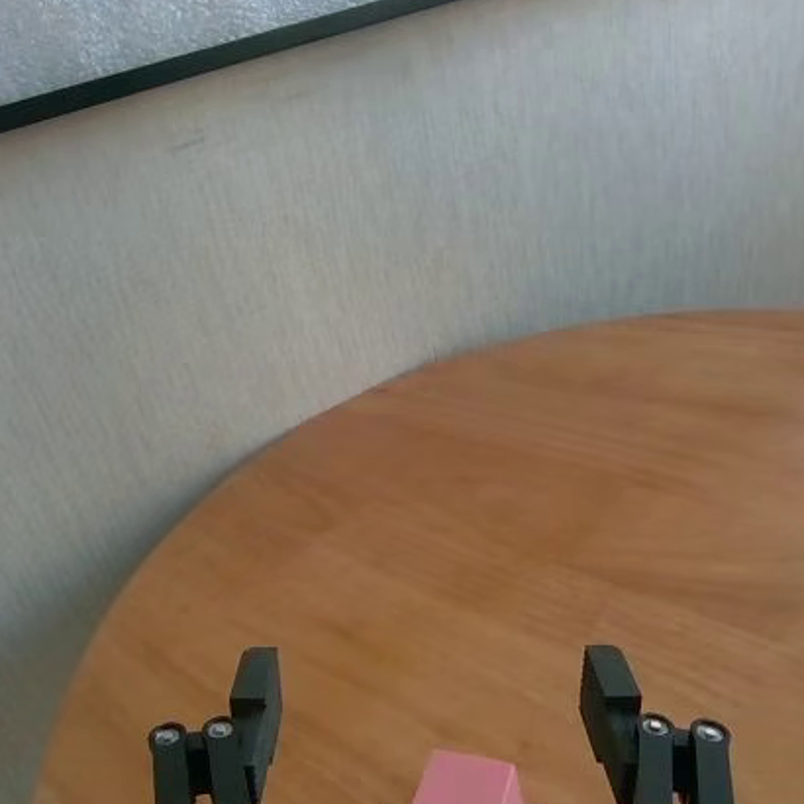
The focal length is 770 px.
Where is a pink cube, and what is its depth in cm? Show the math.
Position in the image: (471, 787)
Endpoints: (420, 779), (518, 779)
Size in pixels = 518 - 420 = 98 px
True size ≈ 3.3 cm
Distance from the camera = focal length × true size / size in pixels = 770 × 3.3 / 98 = 25.9 cm
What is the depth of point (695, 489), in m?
0.405
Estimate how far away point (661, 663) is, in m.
0.317
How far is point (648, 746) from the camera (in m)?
0.138
